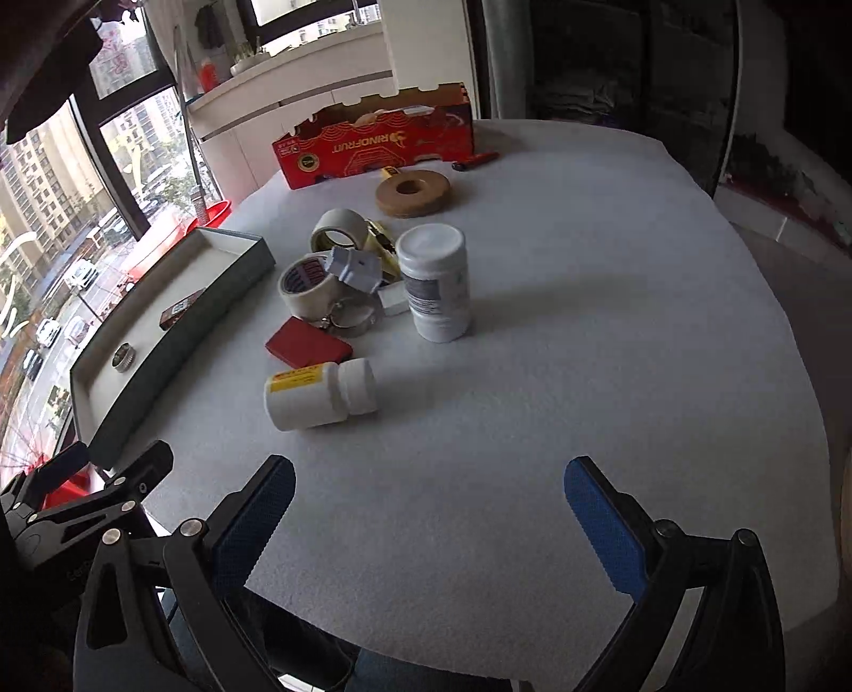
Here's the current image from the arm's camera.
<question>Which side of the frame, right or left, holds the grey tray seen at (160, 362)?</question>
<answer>Left.</answer>
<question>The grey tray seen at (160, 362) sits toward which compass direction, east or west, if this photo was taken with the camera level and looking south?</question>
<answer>East.</answer>
